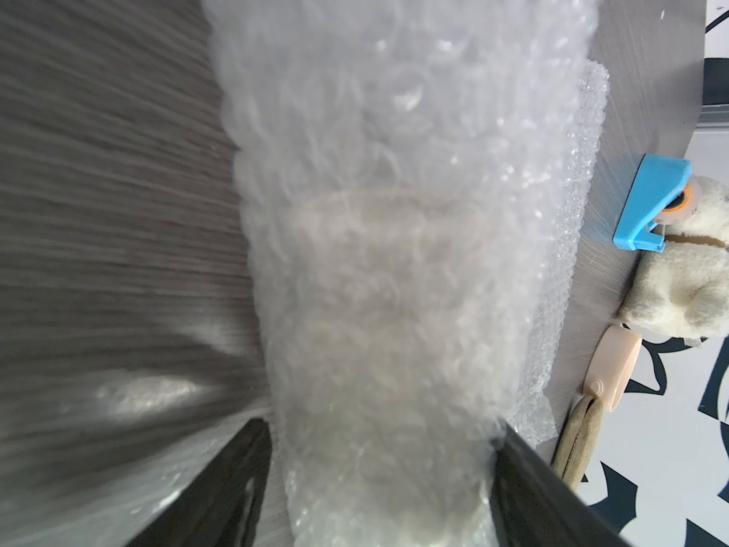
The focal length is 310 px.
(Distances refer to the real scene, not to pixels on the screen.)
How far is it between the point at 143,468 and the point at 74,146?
0.08 metres

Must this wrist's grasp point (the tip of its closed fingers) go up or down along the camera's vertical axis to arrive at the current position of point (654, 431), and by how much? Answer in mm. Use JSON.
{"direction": "down", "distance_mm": 223}

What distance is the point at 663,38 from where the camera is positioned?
0.28 meters

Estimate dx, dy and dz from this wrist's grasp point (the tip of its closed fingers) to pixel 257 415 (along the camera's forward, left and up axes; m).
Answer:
(0.011, 0.037, 0.002)

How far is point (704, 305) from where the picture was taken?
1.376 feet

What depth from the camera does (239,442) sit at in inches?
3.15

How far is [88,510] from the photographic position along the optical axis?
3.20 inches

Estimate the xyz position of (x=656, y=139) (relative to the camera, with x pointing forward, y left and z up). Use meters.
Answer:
(0.370, -0.358, 0.154)

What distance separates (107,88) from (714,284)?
65.5 centimetres

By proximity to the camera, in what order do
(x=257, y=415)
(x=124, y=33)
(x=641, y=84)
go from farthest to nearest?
(x=641, y=84), (x=257, y=415), (x=124, y=33)

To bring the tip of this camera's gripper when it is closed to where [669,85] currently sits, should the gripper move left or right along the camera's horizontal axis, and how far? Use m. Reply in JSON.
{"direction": "right", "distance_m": 0.352}

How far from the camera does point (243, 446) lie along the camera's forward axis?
0.08 m

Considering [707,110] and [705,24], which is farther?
[707,110]

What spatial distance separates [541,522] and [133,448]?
0.337ft

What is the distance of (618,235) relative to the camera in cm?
35.8

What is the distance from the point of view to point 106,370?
0.246 ft

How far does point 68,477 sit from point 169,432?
2.2 cm

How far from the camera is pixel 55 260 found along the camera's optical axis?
63mm

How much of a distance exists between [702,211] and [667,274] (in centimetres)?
9.0

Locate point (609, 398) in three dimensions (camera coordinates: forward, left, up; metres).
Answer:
(0.456, -0.364, -0.173)

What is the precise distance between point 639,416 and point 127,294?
80.7 cm

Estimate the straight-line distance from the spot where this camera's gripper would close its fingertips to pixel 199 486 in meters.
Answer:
0.05

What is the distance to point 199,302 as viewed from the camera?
8.4cm

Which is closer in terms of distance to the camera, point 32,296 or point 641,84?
point 32,296

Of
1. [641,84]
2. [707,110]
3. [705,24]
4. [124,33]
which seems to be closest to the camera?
[124,33]

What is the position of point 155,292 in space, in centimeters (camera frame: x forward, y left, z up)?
(7.7, 5.2, -0.4)
